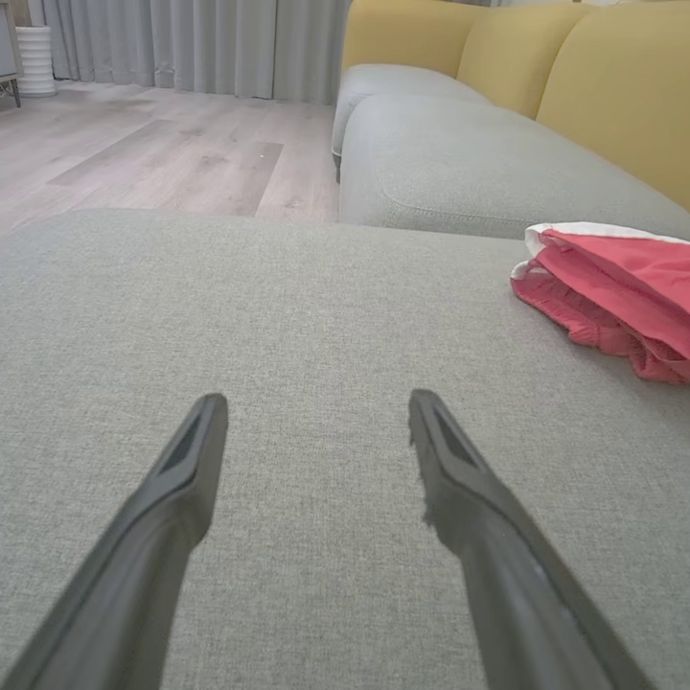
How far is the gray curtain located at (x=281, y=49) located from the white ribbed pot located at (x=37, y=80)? 164.7 cm.
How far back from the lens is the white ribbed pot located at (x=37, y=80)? 282.9 cm.
